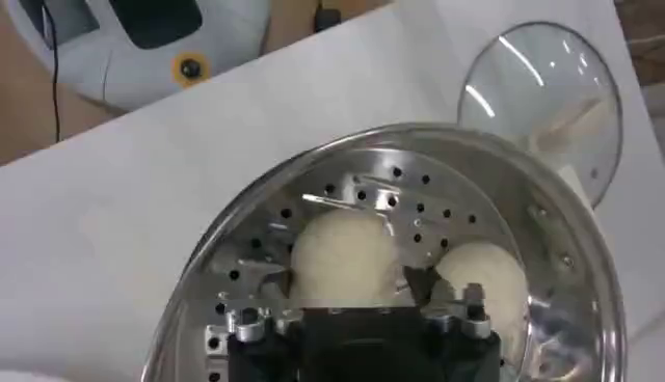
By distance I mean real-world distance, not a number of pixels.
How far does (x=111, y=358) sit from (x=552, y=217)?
1.374ft

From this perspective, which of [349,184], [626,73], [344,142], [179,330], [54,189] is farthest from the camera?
[626,73]

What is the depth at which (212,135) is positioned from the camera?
367 millimetres

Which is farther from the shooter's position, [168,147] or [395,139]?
[168,147]

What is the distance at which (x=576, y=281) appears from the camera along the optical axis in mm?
246

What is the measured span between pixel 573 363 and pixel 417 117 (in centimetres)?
29.9

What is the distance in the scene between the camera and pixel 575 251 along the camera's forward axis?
237mm

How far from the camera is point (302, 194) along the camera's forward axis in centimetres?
23.4

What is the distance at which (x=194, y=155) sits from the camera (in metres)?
0.36

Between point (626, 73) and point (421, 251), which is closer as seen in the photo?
point (421, 251)

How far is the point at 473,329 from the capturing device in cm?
12.6

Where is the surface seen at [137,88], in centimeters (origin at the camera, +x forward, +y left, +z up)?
(84.9, 49.5, 27.1)

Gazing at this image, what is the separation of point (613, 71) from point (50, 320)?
0.79 meters

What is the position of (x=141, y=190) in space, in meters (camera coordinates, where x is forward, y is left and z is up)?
(0.349, 0.199, 0.007)

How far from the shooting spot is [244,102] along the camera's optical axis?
37.7 centimetres

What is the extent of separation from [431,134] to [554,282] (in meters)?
0.17

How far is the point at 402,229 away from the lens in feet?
0.85

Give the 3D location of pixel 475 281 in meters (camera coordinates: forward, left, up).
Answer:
(0.235, -0.095, -0.058)

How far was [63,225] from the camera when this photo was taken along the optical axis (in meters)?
0.33

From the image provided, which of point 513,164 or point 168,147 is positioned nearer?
point 513,164

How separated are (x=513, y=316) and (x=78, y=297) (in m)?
0.39

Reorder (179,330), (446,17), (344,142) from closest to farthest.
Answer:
(344,142), (179,330), (446,17)

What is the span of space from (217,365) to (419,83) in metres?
0.38
